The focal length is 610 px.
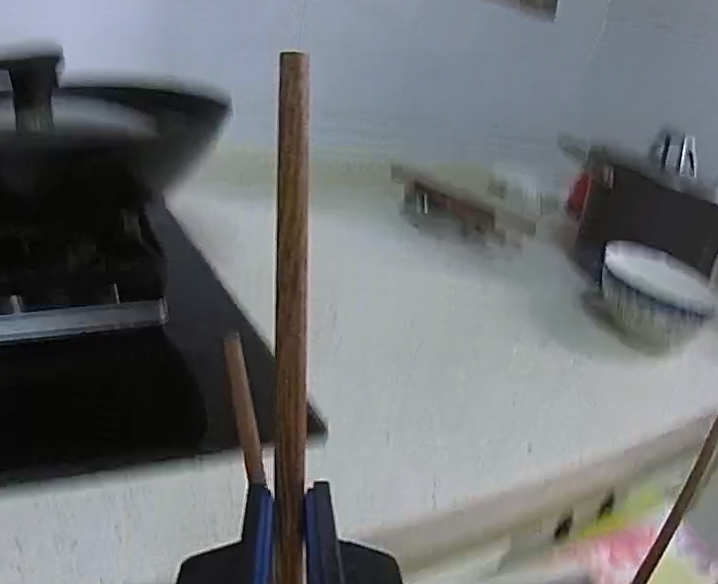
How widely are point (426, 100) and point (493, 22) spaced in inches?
7.20

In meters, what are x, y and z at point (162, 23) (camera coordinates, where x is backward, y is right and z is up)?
(-0.679, -0.232, 0.339)

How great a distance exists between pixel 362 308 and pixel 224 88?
40.5cm

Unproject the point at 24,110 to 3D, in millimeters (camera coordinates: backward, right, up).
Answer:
(-394, -245, 143)

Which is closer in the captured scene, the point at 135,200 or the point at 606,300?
the point at 135,200

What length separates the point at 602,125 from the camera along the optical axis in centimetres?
107.4

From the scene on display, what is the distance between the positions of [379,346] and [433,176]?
548 millimetres

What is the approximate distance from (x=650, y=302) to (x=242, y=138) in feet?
1.819

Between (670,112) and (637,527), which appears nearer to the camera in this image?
(637,527)

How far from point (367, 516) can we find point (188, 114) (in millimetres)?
367

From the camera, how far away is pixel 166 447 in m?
0.318

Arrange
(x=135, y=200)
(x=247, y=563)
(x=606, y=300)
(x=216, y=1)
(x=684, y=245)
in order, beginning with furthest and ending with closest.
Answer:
1. (x=216, y=1)
2. (x=684, y=245)
3. (x=606, y=300)
4. (x=135, y=200)
5. (x=247, y=563)

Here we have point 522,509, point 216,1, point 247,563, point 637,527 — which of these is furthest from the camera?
point 216,1

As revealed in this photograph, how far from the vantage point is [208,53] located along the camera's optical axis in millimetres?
726

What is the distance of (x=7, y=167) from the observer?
0.299 m

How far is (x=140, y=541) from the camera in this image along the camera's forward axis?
0.257 meters

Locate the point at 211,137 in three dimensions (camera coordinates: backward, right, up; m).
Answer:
(-0.422, -0.104, 0.113)

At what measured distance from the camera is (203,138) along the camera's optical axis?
410mm

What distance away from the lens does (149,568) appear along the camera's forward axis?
0.805ft

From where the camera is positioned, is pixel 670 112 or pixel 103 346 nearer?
pixel 103 346

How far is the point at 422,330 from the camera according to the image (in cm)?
51.3

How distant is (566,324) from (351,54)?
0.487 m

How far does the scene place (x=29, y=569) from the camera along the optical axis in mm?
224
